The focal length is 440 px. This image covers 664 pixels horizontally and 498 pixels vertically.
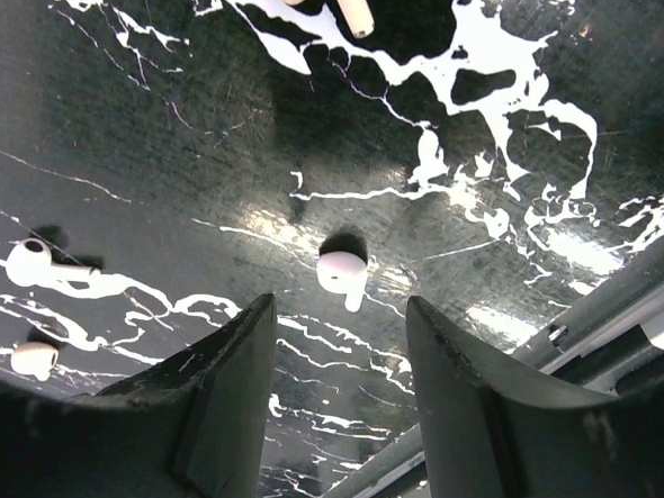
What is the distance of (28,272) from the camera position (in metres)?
0.176

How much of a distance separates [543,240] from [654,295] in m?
0.077

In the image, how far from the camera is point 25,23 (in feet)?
0.402

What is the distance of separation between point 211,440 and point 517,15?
0.121 m

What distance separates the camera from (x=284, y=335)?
20.2 cm

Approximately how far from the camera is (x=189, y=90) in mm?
131

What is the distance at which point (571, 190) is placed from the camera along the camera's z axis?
0.463ft

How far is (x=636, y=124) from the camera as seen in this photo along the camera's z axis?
12.5 cm

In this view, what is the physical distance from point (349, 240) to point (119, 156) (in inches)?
3.27

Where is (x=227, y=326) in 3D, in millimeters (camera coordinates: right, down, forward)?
(-27, 21, 118)

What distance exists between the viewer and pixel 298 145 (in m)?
0.139

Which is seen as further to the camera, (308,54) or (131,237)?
(131,237)

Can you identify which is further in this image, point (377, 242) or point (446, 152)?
point (377, 242)

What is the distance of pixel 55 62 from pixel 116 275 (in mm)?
87

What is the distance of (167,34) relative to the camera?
121 mm

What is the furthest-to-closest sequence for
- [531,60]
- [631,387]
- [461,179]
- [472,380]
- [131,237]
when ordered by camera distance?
[631,387] → [131,237] → [461,179] → [531,60] → [472,380]

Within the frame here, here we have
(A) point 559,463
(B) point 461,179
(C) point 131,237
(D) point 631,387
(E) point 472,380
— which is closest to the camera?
(A) point 559,463

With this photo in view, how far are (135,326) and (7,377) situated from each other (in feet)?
0.333

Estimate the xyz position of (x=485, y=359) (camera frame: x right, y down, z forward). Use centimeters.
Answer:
(3.2, 2.3, 9.0)

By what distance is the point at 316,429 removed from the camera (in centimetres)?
25.6

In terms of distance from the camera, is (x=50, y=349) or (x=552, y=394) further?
(x=50, y=349)

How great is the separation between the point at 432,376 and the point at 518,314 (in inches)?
3.60

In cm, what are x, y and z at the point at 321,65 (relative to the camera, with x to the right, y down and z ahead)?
(-0.3, -5.1, 12.3)
